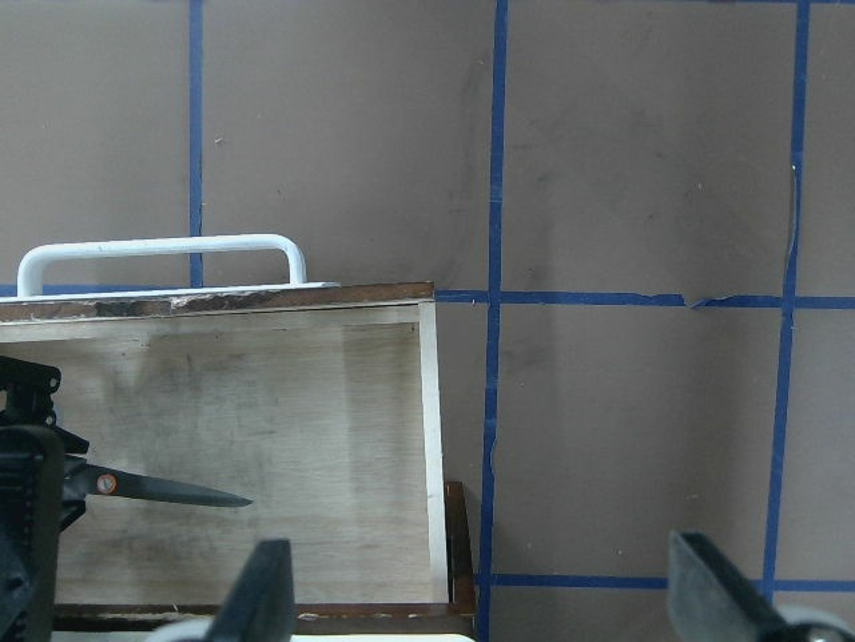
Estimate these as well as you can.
**find the forward offset of the white bar handle from the fingertips along the approach axis
Reply in plain English.**
About 0.205 meters, forward only.

**What is the lateral distance, with direction, from the gripper tips to the white bar handle? Reply in plain English.**
Looks like 0.239 meters left.

